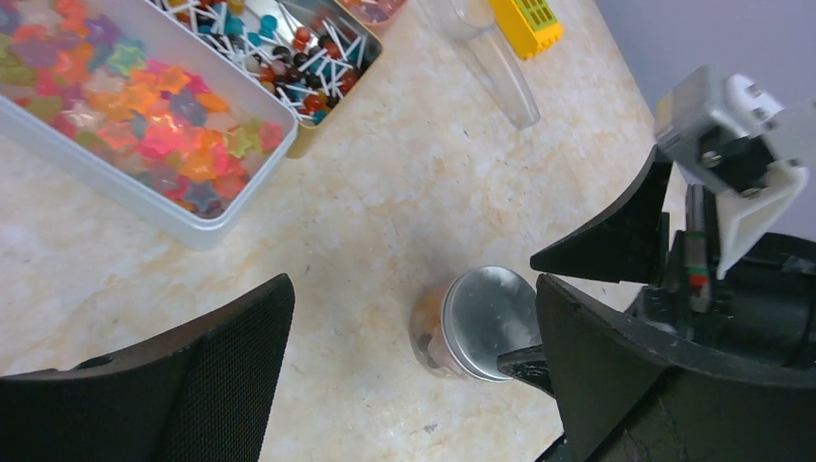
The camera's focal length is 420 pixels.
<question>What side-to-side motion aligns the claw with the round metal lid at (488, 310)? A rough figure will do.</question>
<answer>Probably 0.05 meters right.</answer>
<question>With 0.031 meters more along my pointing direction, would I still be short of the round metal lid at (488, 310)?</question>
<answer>yep</answer>
